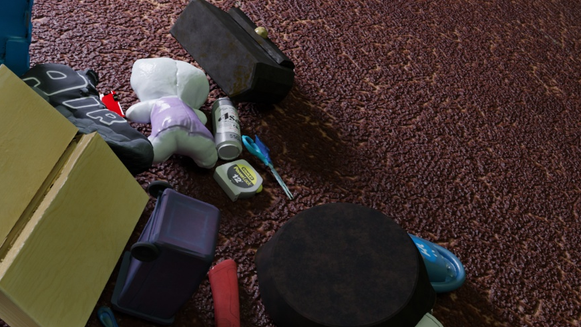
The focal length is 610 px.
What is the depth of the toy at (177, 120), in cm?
94.8
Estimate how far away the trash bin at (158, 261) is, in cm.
71.7
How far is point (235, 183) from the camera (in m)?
0.929
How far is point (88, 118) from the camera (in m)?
0.827
